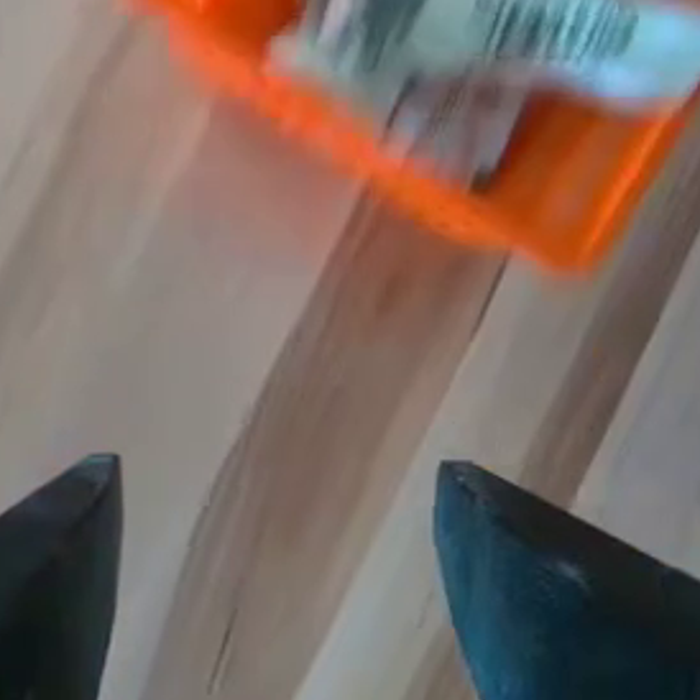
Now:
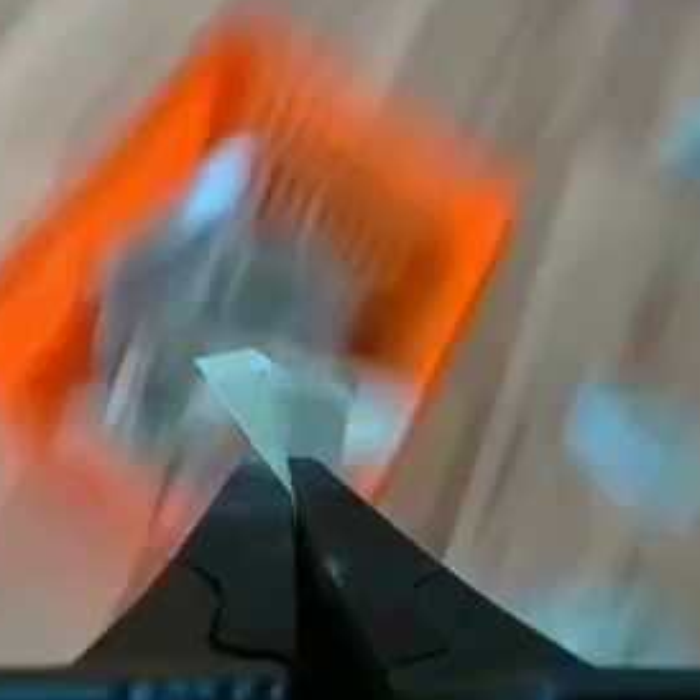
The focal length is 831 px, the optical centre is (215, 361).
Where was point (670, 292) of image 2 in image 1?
out of view
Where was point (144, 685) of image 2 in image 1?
on the gripper
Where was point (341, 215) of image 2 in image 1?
out of view
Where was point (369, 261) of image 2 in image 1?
out of view
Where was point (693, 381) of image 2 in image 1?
out of view
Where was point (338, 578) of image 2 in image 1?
on the gripper
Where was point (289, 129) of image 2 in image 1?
out of view
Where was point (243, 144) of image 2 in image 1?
out of view
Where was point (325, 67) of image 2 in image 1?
out of view
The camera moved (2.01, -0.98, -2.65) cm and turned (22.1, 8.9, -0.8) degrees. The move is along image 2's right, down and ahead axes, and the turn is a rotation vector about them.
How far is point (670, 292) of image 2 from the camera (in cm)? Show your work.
Match in image 1: out of view, so can't triangulate
Depth: about 34.2 cm
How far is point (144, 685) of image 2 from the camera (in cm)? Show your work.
Match in image 1: it moves with the camera, so can't triangulate
Depth: about 3.5 cm
